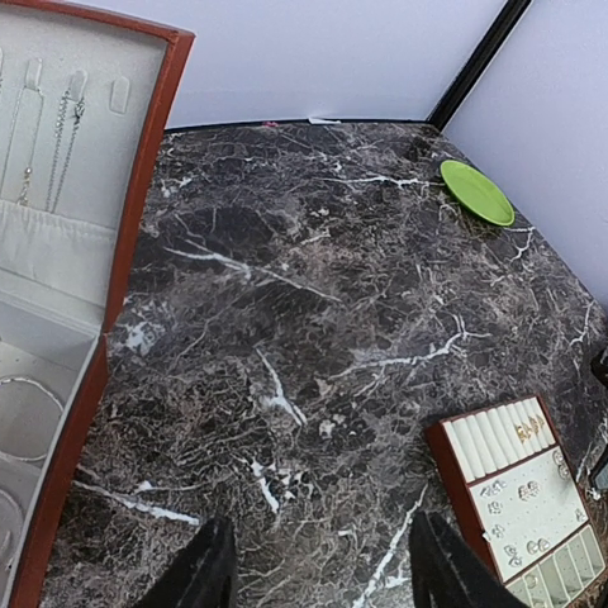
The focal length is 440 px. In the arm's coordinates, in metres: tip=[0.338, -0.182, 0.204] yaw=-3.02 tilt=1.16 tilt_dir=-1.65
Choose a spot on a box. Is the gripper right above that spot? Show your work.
Box: at (48, 95)
Going straight down, the gripper lands at: (200, 575)
Offset right in the image ≈ -0.138 m
Offset up in the image ≈ 0.173 m
Image right, in the arm's axes = (cos(yaw), sin(yaw)) = (cos(-3.02), sin(-3.02)) = (-0.993, -0.121)
Image up, in the arm's axes = (-sin(yaw), cos(yaw)) = (0.121, -0.993)
Move = offset right × image right + offset up × image up = -0.138 × (-0.993, -0.121) + 0.173 × (0.121, -0.993) = (0.158, -0.155) m
Goal = tip + move = (0.338, -0.182) + (0.158, -0.155) = (0.496, -0.337) m
Distance to move = √(0.158² + (-0.155)²) = 0.221 m
Lined up (within 0.02 m)? 0.221 ≥ 0.02, so no
